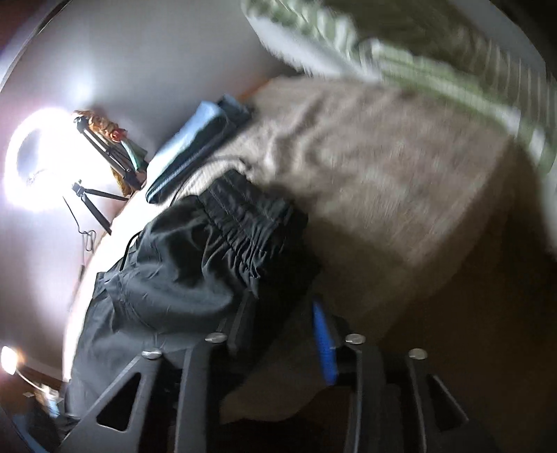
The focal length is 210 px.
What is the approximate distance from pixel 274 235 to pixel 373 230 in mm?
69

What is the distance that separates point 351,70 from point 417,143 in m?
0.266

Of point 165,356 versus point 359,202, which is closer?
point 165,356

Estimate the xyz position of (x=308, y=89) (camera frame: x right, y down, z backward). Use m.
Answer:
(0.054, -0.274, -0.319)

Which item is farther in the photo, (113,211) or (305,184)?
(113,211)

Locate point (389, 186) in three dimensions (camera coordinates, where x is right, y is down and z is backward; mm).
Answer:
(87, -43, -151)

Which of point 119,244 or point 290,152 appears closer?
point 290,152

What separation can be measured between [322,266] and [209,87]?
1.957 ft

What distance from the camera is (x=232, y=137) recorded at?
338mm

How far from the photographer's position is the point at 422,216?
0.125 meters

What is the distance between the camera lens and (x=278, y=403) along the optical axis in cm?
10.9

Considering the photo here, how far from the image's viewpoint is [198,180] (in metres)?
0.309

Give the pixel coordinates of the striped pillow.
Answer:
[435, 54]

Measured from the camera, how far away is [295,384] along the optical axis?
113 millimetres

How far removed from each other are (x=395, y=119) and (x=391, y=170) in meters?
0.086

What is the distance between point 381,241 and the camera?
0.133 metres

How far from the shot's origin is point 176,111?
0.476 meters

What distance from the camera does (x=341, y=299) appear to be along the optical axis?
12.7 cm
